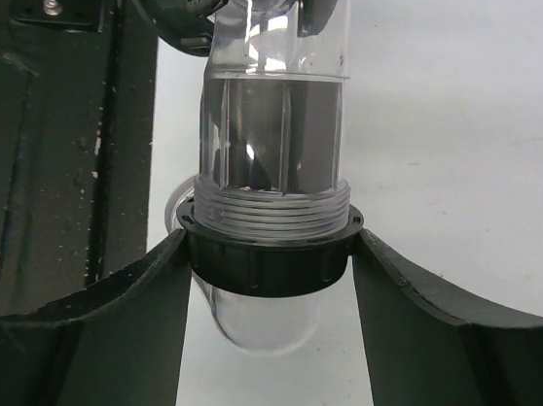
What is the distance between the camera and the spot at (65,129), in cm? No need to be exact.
31 centimetres

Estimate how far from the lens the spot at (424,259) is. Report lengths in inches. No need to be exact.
13 inches

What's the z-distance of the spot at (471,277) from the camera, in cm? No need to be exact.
33 centimetres

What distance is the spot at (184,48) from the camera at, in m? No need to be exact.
0.14 metres

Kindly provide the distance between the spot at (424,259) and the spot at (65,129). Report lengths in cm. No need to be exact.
32 centimetres

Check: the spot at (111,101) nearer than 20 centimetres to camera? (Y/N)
N

